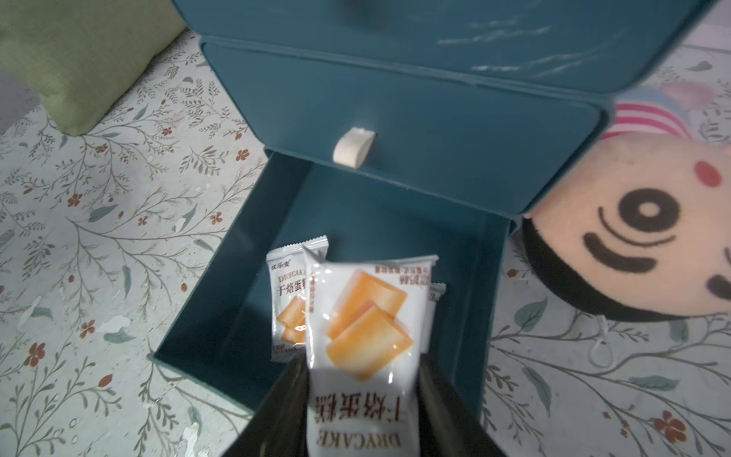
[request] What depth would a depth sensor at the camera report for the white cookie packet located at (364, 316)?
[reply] Close to 89 mm.
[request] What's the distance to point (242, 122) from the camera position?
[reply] 335 mm.
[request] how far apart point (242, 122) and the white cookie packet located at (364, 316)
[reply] approx 331 mm
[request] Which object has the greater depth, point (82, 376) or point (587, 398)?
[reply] Point (82, 376) lies farther out.
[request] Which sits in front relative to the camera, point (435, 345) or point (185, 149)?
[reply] The nearer one is point (435, 345).
